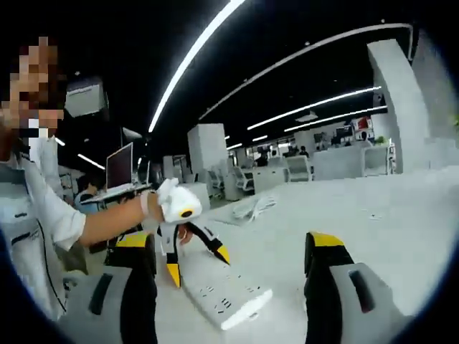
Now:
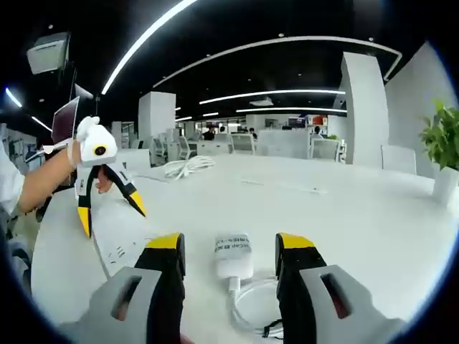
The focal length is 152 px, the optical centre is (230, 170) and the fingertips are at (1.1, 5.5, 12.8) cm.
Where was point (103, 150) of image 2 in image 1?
[190, 213]
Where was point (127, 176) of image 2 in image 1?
[212, 232]
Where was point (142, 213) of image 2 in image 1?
[227, 262]
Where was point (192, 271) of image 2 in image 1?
[280, 309]
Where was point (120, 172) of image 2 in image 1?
[204, 228]
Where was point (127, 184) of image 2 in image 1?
[213, 239]
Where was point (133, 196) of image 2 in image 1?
[220, 250]
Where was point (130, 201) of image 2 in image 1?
[216, 255]
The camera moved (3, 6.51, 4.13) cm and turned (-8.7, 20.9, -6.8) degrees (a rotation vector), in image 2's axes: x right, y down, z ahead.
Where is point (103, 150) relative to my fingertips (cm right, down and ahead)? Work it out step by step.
Match in image 1: (190, 213)
Lens distortion: too large to triangulate
Depth by eye ≈ 19.5 cm
Right of the camera ≈ -22.1 cm
Down from the camera ≈ -3.4 cm
Offset = (right, down, depth) − fingertips = (-22.1, -3.4, 19.5) − (1.1, 5.5, 12.8) = (-23.2, -8.9, 6.7) cm
Is that point where the fingertips would close? no
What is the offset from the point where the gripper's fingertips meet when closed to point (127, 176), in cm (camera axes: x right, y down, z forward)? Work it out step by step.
Match in image 1: (212, 232)
Lens distortion: too large to triangulate
Depth by eye ≈ 24.9 cm
Right of the camera ≈ -20.2 cm
Down from the camera ≈ 1.2 cm
Offset = (right, down, depth) − fingertips = (-20.2, 1.2, 24.9) − (1.1, 5.5, 12.8) = (-21.3, -4.3, 12.1) cm
Is that point where the fingertips would close? no
